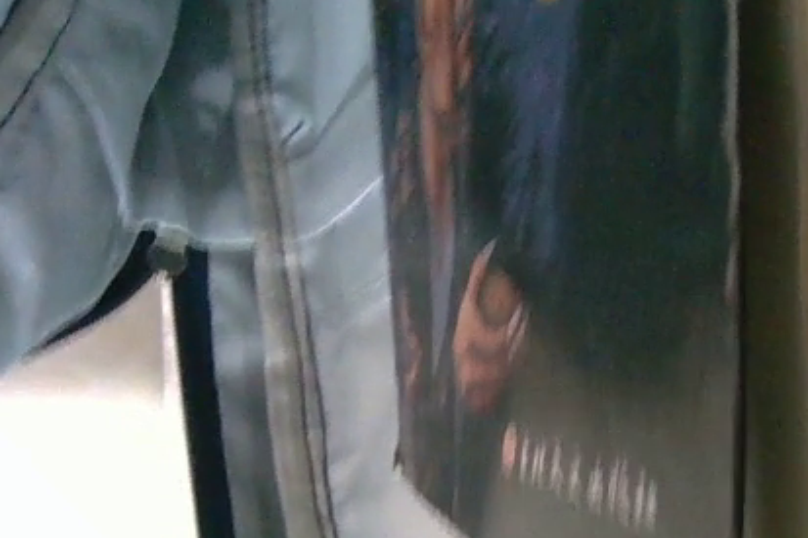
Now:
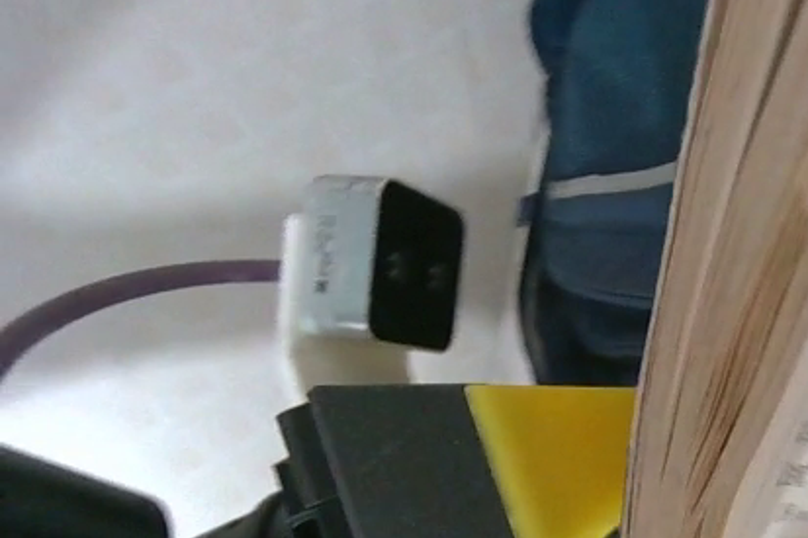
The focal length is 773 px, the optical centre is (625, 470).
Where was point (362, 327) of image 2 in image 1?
out of view
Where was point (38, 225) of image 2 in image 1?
out of view
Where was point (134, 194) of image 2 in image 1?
out of view
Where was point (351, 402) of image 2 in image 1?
moved
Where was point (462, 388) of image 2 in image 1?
moved
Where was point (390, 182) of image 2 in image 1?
moved
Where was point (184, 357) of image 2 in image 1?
out of view
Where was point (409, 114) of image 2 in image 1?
out of view
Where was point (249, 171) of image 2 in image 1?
out of view
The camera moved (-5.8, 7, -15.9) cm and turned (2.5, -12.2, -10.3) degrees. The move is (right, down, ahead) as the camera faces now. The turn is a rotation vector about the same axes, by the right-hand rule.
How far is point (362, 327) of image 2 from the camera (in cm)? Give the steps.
Match in image 1: out of view, so can't triangulate
Depth ≈ 19.9 cm
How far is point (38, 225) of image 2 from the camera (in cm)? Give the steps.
Match in image 1: out of view, so can't triangulate
Depth ≈ 54.3 cm
